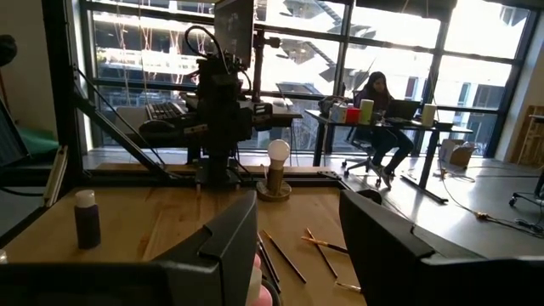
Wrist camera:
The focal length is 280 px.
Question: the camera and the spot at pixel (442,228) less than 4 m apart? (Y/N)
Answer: Y.

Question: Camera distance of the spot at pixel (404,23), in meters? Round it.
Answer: Around 3.78 m.

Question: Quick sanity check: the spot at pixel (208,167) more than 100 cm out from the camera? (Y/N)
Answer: N.

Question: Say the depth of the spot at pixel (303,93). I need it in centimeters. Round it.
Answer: Around 374 cm.

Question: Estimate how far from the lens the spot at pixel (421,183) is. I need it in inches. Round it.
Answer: Around 128 in.

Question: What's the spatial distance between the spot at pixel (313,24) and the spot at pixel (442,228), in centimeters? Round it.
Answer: Around 279 cm.

